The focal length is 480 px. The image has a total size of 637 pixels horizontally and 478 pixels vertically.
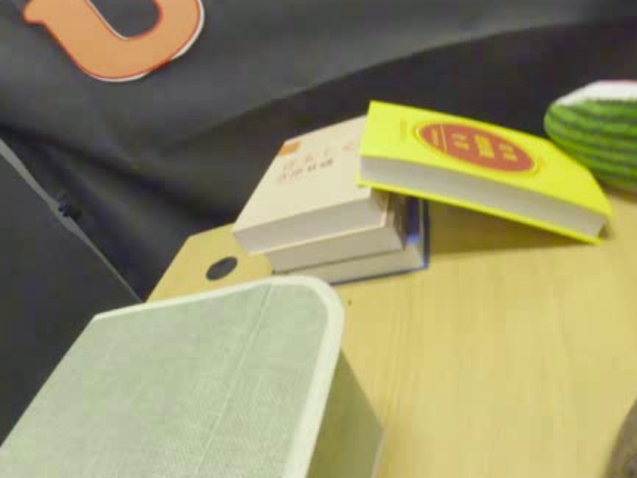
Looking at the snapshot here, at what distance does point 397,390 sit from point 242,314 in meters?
0.194

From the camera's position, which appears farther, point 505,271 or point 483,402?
point 505,271

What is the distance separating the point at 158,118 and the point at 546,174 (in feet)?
2.214

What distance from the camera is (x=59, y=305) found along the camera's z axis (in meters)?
0.952

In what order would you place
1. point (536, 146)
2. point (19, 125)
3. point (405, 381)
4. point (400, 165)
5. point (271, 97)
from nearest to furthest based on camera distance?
point (405, 381) → point (400, 165) → point (536, 146) → point (271, 97) → point (19, 125)

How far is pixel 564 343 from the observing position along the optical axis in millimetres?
369

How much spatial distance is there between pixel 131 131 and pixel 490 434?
85.3 centimetres

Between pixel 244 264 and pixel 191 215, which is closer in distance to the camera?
pixel 244 264

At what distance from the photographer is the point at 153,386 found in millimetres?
245

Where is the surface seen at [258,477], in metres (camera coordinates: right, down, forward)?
(-0.020, 0.107, 0.169)

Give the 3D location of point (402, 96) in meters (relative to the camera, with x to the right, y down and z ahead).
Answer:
(0.144, -0.265, 0.741)

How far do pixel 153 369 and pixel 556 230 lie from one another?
41.4cm

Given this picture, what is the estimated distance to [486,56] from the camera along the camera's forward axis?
669 mm

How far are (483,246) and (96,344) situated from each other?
43.0 centimetres

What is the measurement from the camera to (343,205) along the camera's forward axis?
1.589ft

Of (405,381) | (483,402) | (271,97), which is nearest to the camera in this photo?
(483,402)

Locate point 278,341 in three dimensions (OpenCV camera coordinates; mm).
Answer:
(-20, 60, 242)

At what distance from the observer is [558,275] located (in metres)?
0.449

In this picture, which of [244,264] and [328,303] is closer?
[328,303]

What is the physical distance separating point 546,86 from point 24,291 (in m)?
1.096

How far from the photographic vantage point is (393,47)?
0.699m

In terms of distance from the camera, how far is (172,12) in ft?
2.396

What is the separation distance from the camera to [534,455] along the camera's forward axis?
0.937 ft
